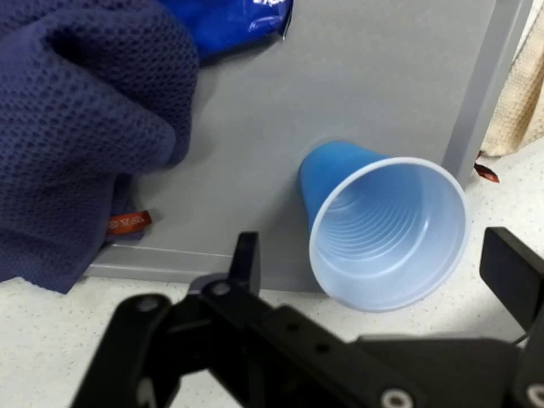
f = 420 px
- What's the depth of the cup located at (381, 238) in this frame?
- Somewhere near 28.2 cm.
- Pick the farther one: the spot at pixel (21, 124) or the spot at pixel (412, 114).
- The spot at pixel (412, 114) is the farther one.
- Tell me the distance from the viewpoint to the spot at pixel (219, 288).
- Maybe 11.6 cm.
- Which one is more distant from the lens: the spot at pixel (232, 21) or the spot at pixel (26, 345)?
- It's the spot at pixel (26, 345).
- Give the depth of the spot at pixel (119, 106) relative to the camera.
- 19.3 cm from the camera.
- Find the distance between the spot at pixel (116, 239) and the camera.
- The depth is 31.2 cm.
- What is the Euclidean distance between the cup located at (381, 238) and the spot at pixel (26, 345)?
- They're about 30.4 cm apart.
